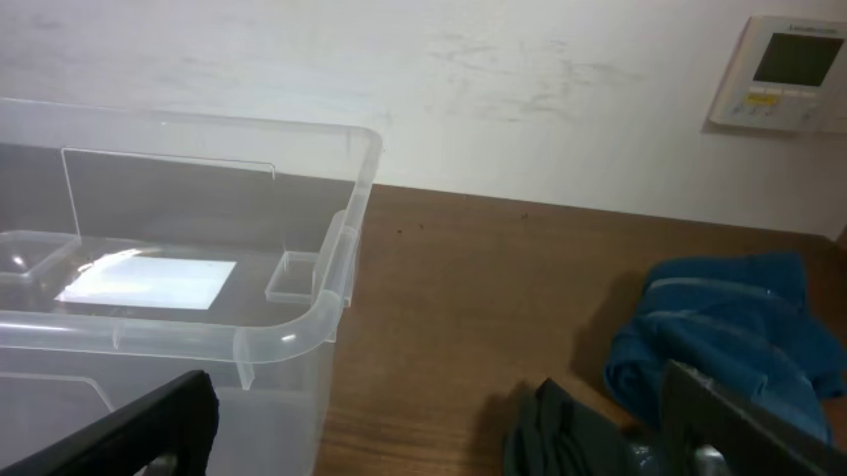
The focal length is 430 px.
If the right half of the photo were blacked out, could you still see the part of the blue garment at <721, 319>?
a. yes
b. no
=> b. no
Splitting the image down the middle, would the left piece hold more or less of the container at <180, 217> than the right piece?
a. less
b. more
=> b. more
